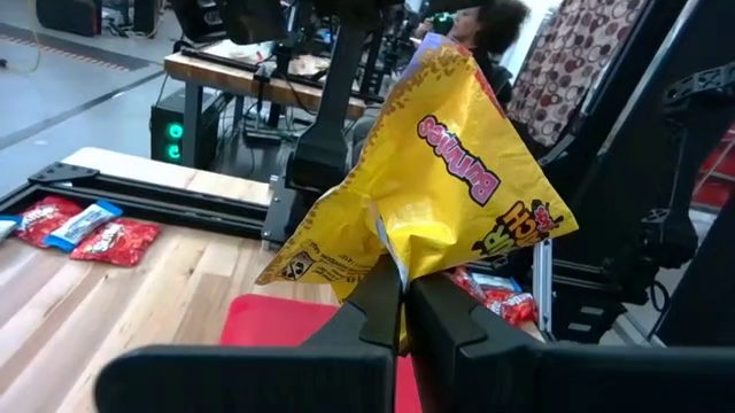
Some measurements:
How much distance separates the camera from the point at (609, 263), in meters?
Approx. 0.728 m
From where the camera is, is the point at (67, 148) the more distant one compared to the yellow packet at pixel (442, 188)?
Yes
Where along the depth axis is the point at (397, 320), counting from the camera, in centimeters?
Approx. 7.1 cm
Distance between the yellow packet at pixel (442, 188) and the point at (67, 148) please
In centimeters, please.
Approx. 285.3 cm
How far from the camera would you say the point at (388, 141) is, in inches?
Approx. 3.9 in
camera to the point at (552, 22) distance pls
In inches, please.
Approx. 132.5 in
